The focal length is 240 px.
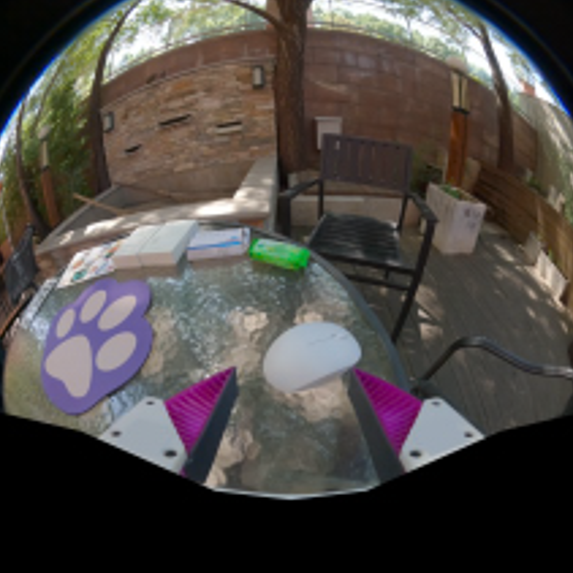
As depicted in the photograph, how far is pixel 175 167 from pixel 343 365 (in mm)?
3354

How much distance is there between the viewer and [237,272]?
1.140ft

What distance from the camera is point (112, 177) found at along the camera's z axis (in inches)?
102.19

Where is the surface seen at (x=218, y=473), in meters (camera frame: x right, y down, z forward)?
(-0.057, 0.155, 0.142)

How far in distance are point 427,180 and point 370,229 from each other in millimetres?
2439

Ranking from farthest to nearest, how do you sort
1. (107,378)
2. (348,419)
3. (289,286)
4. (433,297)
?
(433,297), (289,286), (107,378), (348,419)

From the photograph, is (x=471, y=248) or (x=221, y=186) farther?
(x=221, y=186)

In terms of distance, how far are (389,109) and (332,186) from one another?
5.925 feet

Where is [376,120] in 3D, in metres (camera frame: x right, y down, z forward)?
(1.209, -2.256, 2.471)

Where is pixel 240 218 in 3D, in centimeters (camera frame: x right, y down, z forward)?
(-25.0, -36.7, 123.4)

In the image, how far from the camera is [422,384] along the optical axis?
1.617 feet

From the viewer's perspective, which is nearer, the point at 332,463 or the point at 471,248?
the point at 332,463

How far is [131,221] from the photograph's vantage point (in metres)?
1.293

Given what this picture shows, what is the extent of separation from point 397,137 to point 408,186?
7.932 ft

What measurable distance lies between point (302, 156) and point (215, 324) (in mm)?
2953

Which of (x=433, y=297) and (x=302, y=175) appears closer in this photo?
(x=433, y=297)

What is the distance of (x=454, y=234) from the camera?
5.289 ft

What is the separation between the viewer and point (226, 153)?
8.519 feet

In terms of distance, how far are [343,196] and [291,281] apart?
1966 mm

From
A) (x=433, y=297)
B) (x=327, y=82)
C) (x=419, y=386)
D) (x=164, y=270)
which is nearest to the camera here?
(x=164, y=270)

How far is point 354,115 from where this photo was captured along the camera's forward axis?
2.451m

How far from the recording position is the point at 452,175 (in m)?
1.769

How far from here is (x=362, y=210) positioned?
2049mm
